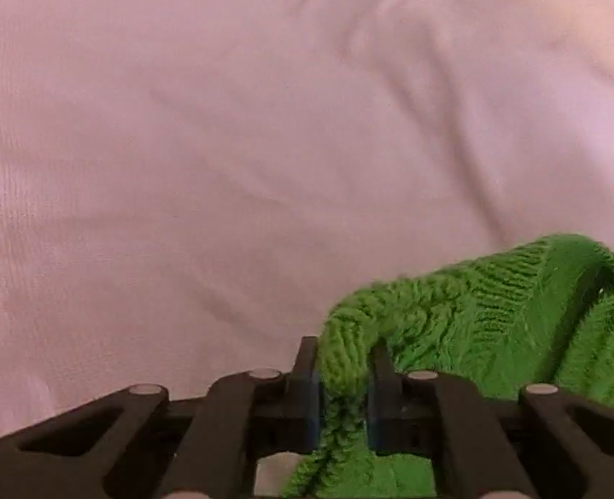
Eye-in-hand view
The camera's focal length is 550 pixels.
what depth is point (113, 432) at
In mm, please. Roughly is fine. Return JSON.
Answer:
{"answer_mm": 80}
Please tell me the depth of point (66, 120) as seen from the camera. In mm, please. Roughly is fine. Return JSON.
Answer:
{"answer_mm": 360}
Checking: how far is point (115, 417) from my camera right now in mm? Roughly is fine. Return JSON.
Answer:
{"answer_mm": 89}
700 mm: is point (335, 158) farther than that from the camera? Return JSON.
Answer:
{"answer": false}
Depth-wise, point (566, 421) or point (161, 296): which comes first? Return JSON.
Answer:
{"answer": "point (566, 421)"}
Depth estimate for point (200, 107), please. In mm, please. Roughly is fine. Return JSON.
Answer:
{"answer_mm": 447}
